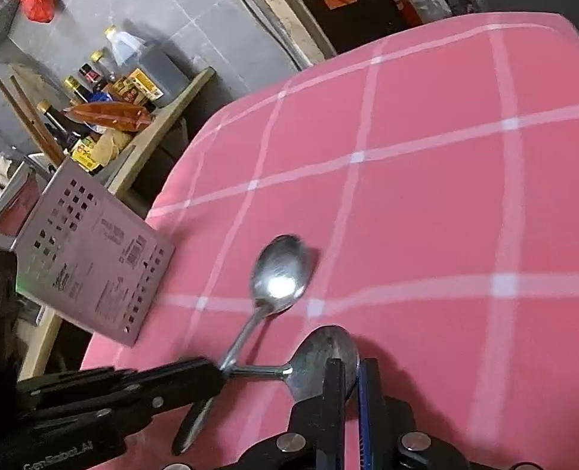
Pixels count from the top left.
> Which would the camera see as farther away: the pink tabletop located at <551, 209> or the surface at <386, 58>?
the surface at <386, 58>
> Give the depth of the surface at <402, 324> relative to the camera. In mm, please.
138mm
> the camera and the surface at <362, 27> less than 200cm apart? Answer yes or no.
yes
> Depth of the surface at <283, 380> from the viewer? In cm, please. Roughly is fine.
16cm
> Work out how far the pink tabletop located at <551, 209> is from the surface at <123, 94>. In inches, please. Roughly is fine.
38in
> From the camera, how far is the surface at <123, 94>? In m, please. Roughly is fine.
0.84m
